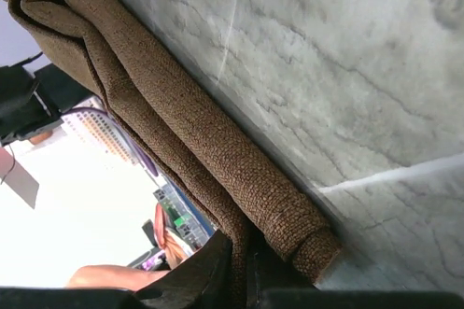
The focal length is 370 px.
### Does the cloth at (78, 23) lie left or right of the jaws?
left

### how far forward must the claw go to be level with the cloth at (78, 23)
approx. 6.4 cm

